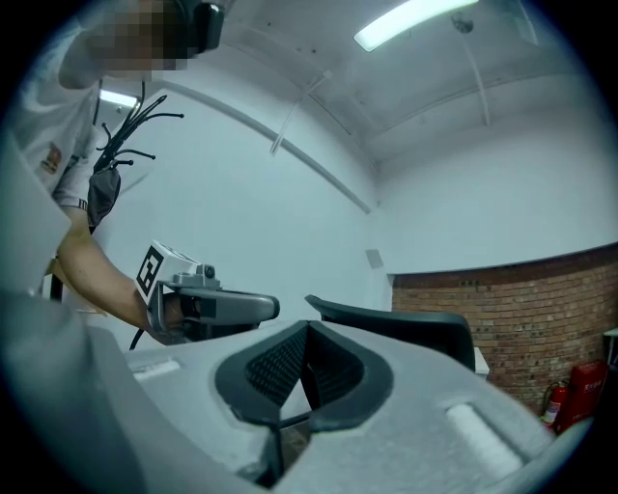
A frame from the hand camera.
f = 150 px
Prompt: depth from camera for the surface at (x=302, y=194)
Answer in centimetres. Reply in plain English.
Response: The depth of the surface at (x=302, y=194) is 115.5 centimeters.

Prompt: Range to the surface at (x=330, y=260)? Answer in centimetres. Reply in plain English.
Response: The surface at (x=330, y=260) sits 125.2 centimeters from the camera.

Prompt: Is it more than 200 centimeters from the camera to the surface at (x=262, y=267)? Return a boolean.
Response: false

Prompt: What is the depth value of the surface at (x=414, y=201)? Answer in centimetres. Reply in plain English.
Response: In camera coordinates, the surface at (x=414, y=201) has a depth of 152.0 centimeters.

